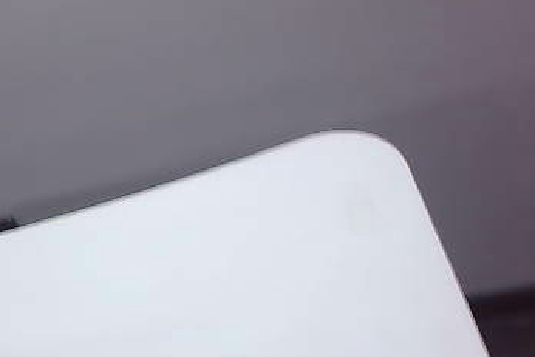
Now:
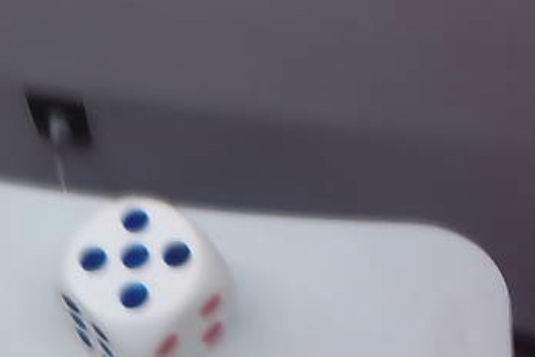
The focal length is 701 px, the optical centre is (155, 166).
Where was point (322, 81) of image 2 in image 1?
[206, 105]
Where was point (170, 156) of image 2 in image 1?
hidden
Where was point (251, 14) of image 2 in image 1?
[117, 66]
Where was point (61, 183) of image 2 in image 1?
hidden
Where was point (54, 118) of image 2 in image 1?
out of view
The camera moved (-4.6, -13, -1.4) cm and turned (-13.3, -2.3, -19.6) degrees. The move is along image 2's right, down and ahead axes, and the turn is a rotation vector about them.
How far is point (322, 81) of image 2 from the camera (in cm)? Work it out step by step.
In image 1: (206, 105)
Lens distortion: small
Without the rotation = (206, 105) rotated by (13.3, 2.3, 19.6) degrees = (284, -36)
Disparity in y = -36 - 81 = -117 px
Pixels from centre = -36 - 166 = -202 px
Depth = (focal length * move down - pixels from centre * move ahead) / disparity = (701 * (-13) - (-202) * (-1.4)) / (-117) = (-9113 - 282.8) / (-117) = -9395.8 / (-117) = 80.3 cm
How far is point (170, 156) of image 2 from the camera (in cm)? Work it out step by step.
In image 1: hidden, so can't triangulate
Depth ≈ 101.0 cm
